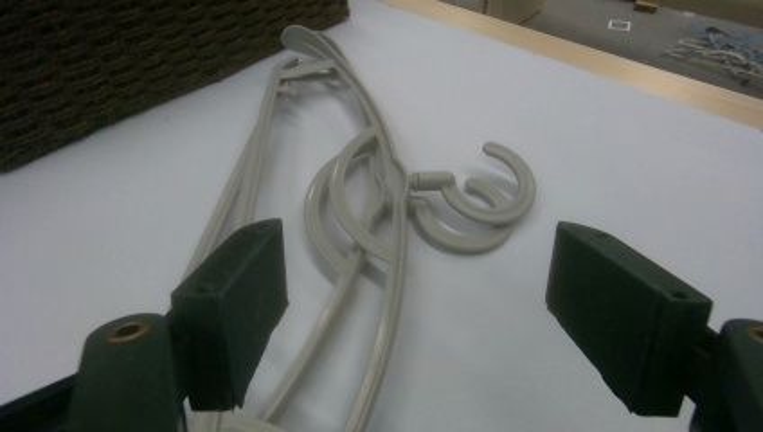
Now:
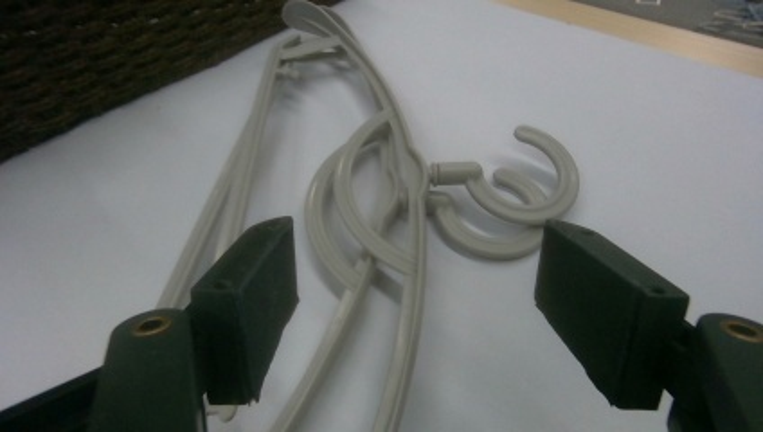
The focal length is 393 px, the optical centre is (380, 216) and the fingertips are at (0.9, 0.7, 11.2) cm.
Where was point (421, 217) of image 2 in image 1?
[403, 217]
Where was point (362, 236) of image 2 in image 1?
[354, 232]
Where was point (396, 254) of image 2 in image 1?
[382, 247]
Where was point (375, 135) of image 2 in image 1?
[364, 148]
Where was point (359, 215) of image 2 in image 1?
[350, 214]
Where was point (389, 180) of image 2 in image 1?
[376, 186]
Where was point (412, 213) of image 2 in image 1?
[396, 214]
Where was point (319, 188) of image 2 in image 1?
[317, 190]
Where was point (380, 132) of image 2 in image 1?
[369, 145]
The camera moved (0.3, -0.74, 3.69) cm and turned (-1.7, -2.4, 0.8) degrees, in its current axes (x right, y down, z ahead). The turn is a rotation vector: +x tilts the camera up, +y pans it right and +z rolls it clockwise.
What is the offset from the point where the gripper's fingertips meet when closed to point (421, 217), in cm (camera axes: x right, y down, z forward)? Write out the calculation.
Same point in image 1: (403, 217)
Lens distortion: small
Corrected for the turn = (403, 217) rotated by (1.7, 2.4, -0.8) degrees = (420, 205)
Disparity in y = 205 − 217 = -12 px
Pixels from centre = 205 − 216 = -11 px
Depth = (focal length × move down − pixels from centre × move ahead) ÷ disparity = (393 × (-0.74) − (-11) × 3.69) ÷ (-12) = (-290.82 − (-40.59)) ÷ (-12) = -250.23 ÷ (-12) = 20.9 cm
Right of the camera = (x − centre x) × depth ÷ focal length = (421 − 380) × 20.9 ÷ 393 = 2.2 cm
Down from the camera = (y − centre y) × depth ÷ focal length = (217 − 216) × 20.9 ÷ 393 = 0.1 cm
Offset = (right, down, depth) − fingertips = (2.2, 0.1, 20.9) − (0.9, 0.7, 11.2) = (1.3, -0.6, 9.7) cm
Would the fingertips close on that exact spot? no
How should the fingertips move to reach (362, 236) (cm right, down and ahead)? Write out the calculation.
Same point in image 1: (354, 232)
Lens distortion: small
Corrected for the turn = (354, 232) rotated by (1.7, 2.4, -0.8) degrees = (371, 221)
Disparity in y = 221 − 236 = -15 px
Pixels from centre = 221 − 216 = 5 px
Depth = (focal length × move down − pixels from centre × move ahead) ÷ disparity = (393 × (-0.74) − 5 × 3.69) ÷ (-15) = (-290.82 − 18.45) ÷ (-15) = -309.27 ÷ (-15) = 20.6 cm
Right of the camera = (x − centre x) × depth ÷ focal length = (362 − 380) × 20.6 ÷ 393 = -0.9 cm
Down from the camera = (y − centre y) × depth ÷ focal length = (236 − 216) × 20.6 ÷ 393 = 1.0 cm
Offset = (right, down, depth) − fingertips = (-0.9, 1.0, 20.6) − (0.9, 0.7, 11.2) = (-1.8, 0.3, 9.4) cm
Would the fingertips close on that exact spot? no
